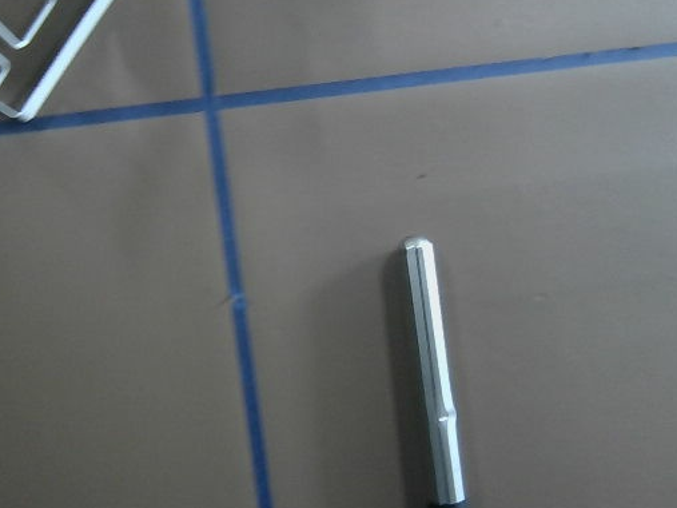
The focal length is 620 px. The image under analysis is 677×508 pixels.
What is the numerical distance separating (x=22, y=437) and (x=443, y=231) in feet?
1.032

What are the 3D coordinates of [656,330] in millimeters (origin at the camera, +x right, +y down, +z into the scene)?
(218, 53, 432)

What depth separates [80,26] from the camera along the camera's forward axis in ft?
1.351

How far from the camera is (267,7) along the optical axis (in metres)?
0.429

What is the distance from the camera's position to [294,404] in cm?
41.6

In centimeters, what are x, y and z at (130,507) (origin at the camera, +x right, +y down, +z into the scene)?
(-13.8, 16.8, 40.6)

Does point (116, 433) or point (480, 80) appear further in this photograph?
point (480, 80)

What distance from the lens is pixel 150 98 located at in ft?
1.382

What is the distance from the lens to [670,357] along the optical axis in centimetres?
43.1

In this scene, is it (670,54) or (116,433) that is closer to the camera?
(116,433)

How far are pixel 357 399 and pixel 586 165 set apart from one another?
22.6 centimetres

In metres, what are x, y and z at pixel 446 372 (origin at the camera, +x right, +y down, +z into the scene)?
(0.073, 0.080, 0.421)

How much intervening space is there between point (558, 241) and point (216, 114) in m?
0.250

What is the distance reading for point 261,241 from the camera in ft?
1.380

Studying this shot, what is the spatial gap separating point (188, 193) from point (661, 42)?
0.346m

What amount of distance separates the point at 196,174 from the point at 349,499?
0.793ft

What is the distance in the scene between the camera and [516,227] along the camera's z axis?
0.431m

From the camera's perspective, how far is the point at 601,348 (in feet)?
1.408

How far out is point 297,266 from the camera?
0.421 meters

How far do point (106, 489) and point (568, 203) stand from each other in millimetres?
367
